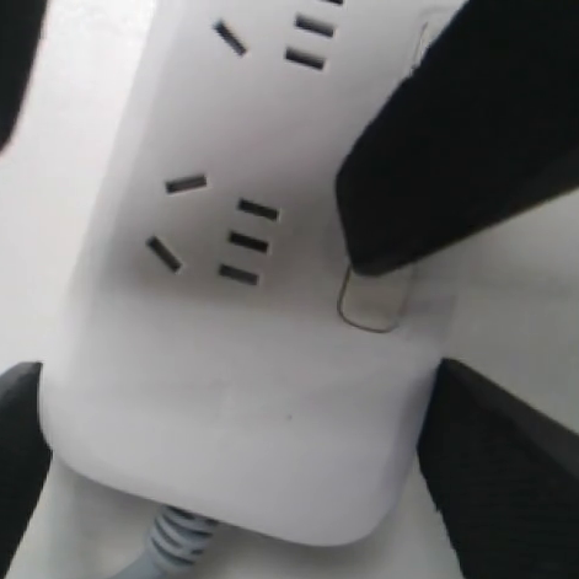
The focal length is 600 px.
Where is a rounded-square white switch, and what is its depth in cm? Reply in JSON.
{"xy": [371, 301], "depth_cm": 10.9}
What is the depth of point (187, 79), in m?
0.109
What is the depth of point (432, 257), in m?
0.110
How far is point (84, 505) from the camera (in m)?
0.138
